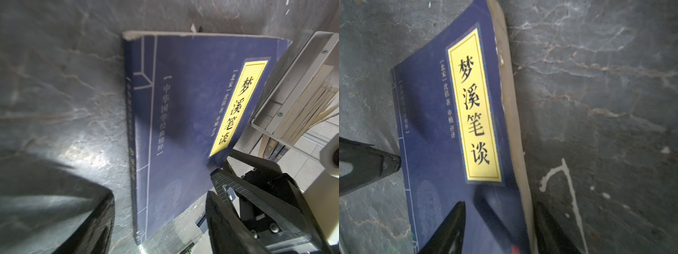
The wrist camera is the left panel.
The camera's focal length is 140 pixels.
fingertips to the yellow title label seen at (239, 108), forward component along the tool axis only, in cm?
5.8

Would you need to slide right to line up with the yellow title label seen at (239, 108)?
Yep

